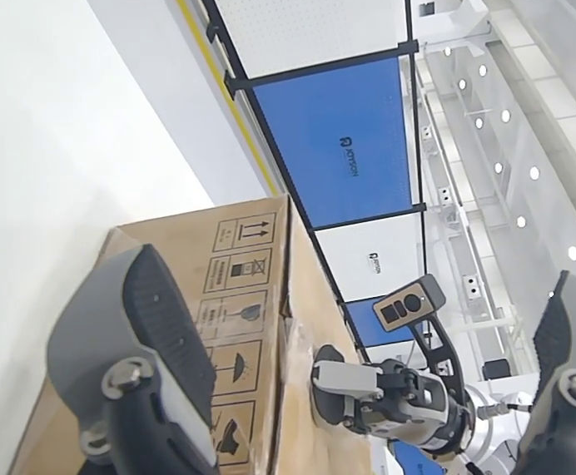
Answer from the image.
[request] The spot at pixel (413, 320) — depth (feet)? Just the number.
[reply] 1.2
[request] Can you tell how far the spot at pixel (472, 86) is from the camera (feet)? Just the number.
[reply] 27.5
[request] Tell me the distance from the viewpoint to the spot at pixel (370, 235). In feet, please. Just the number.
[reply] 12.0
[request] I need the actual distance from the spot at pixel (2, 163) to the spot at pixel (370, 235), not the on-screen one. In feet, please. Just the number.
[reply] 11.5
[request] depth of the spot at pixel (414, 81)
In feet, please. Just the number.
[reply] 8.1
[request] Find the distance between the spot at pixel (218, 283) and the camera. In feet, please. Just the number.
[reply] 1.0
